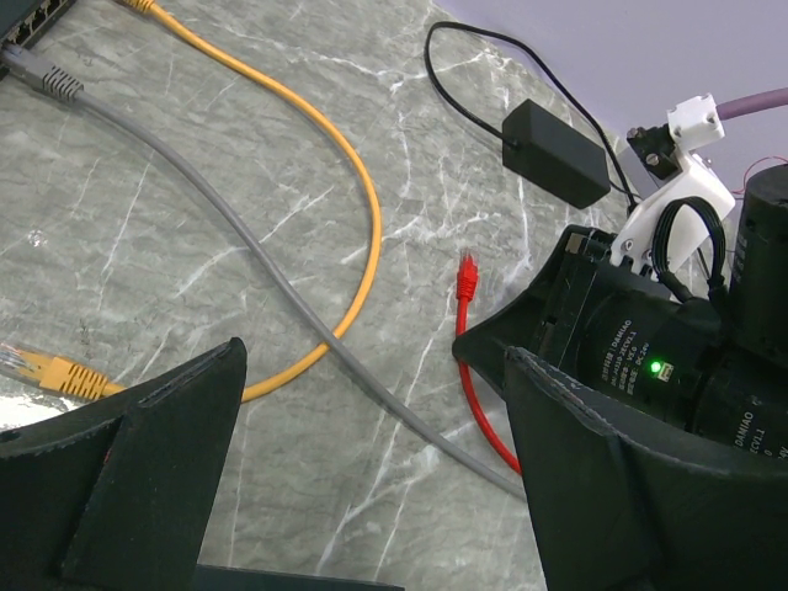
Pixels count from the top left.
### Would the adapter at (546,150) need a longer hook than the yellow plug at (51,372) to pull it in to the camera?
Yes.

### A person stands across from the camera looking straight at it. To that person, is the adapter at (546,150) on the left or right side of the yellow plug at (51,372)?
Left.

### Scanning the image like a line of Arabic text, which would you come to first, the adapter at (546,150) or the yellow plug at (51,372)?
The adapter.

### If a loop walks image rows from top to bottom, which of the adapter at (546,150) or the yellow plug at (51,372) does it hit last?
The yellow plug.

